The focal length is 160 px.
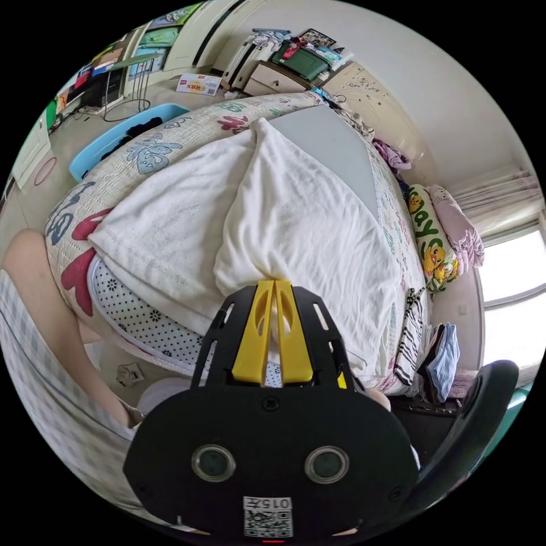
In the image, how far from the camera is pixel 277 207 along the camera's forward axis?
0.715 ft

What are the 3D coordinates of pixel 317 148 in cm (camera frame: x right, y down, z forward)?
(14.0, -42.4, 41.1)

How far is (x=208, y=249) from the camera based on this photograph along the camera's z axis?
17.7 cm

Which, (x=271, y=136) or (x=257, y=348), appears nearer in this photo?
(x=257, y=348)

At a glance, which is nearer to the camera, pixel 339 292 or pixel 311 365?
pixel 311 365

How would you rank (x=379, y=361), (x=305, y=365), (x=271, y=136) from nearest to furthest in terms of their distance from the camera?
1. (x=305, y=365)
2. (x=271, y=136)
3. (x=379, y=361)

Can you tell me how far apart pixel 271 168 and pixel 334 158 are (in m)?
0.40

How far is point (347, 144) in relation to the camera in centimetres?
63.0

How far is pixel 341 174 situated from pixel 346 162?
154 millimetres

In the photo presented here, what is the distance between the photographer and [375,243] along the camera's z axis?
0.35 meters

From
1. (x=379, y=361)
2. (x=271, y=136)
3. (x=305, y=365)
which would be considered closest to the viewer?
(x=305, y=365)

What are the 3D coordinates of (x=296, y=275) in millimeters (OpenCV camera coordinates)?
(31, -3, 227)

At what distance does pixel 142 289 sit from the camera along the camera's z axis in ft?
0.44

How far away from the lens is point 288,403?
45 millimetres

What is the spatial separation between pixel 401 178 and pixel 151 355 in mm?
2668

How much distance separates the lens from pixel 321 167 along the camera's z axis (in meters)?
0.30

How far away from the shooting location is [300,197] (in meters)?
0.24

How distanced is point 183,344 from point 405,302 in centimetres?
81.9

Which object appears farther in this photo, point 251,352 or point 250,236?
point 250,236

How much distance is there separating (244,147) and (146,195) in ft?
0.63

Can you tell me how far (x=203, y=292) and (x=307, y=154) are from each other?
369mm

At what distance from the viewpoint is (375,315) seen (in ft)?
1.10

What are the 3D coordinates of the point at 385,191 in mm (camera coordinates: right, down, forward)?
(746, -573, 824)
